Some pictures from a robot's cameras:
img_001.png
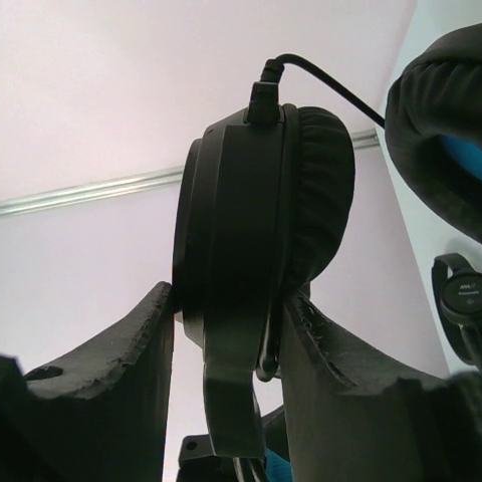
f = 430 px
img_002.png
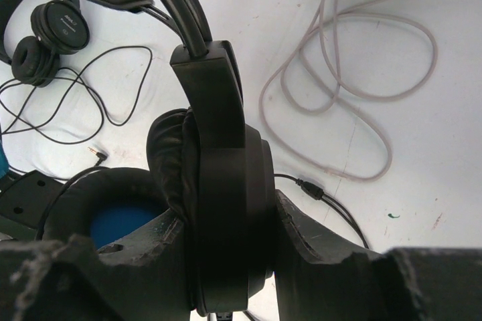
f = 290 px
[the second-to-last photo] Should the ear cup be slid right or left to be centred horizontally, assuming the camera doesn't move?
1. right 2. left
2
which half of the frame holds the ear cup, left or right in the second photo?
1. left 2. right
1
